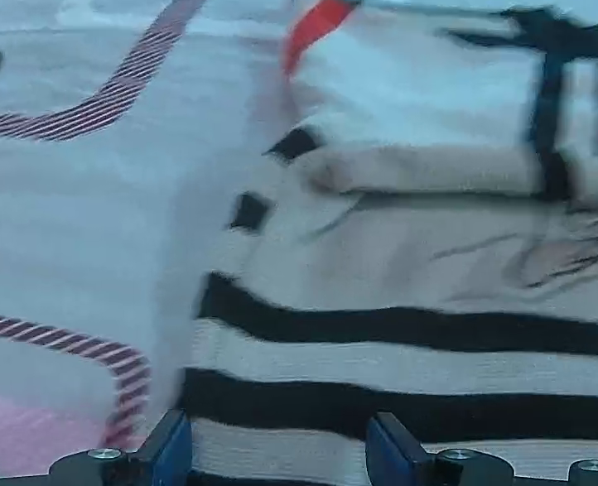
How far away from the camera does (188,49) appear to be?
14.41 inches

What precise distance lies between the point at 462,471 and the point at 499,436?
80mm

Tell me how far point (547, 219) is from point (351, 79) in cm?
11.7

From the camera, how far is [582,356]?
0.19m

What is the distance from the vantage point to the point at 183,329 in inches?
8.07

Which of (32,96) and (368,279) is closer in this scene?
(368,279)

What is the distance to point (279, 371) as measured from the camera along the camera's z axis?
0.608 ft

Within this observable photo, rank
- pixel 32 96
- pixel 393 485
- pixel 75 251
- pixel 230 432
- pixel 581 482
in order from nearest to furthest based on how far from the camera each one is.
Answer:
1. pixel 581 482
2. pixel 393 485
3. pixel 230 432
4. pixel 75 251
5. pixel 32 96

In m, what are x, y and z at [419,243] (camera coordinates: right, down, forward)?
(0.044, 0.000, 0.226)

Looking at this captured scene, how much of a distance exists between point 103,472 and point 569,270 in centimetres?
18.5

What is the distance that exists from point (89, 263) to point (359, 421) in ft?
0.39

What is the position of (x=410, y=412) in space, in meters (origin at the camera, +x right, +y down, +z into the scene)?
(0.033, 0.049, 0.175)

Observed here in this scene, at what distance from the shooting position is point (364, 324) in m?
0.20

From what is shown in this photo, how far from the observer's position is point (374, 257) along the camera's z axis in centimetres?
22.0

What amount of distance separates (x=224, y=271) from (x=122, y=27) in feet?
0.83

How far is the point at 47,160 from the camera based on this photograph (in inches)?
10.96

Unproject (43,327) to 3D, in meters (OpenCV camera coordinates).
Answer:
(-0.089, 0.029, 0.202)

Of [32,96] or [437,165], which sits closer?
[437,165]

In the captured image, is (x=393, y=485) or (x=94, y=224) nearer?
(x=393, y=485)

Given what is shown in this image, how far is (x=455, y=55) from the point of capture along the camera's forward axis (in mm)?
351

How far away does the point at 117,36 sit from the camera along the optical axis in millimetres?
378

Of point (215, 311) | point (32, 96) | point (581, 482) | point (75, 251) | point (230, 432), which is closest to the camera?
point (581, 482)

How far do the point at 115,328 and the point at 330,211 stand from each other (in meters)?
0.09
